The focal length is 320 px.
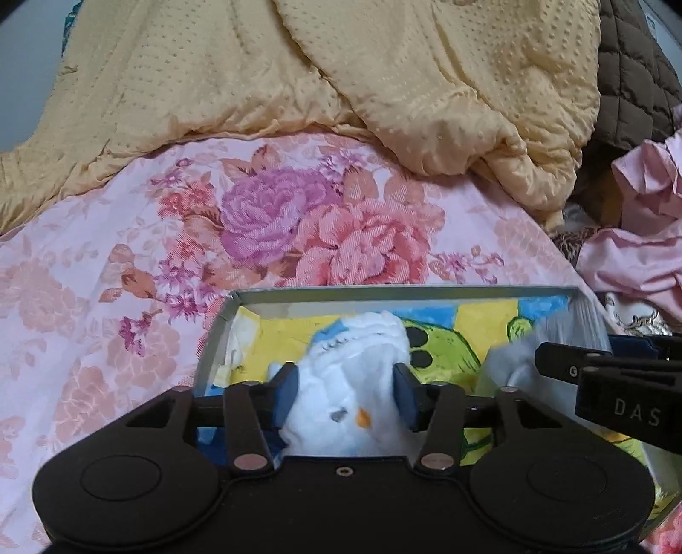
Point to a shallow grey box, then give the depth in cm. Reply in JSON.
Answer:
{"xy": [401, 292], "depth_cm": 28.5}

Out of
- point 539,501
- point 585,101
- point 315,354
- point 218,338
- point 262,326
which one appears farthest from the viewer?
point 585,101

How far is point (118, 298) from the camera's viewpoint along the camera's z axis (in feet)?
0.731

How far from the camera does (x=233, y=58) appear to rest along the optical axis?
1.239 feet

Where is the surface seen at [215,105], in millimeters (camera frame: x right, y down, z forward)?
(-169, -245, 338)

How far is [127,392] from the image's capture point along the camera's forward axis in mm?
182

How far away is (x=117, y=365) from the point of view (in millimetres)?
191

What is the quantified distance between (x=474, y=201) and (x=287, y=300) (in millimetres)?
272

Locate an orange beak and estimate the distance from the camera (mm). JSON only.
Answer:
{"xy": [364, 418], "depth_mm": 123}

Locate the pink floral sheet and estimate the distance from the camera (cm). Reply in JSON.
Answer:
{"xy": [128, 256], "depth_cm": 25.1}

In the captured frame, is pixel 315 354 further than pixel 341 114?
No

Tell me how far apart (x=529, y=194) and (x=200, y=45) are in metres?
0.565

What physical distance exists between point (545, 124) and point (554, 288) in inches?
9.87

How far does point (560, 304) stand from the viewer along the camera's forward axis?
0.284 metres

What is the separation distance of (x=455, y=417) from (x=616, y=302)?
1.164 ft

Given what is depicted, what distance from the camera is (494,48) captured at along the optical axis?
1.353 ft

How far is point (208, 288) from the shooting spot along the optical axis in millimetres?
275

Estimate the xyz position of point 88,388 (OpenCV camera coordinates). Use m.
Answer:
(-0.184, 0.068, 0.166)

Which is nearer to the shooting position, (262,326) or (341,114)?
(262,326)

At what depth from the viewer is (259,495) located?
0.164 feet

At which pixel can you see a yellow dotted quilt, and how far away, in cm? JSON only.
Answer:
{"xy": [299, 77], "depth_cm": 39.1}
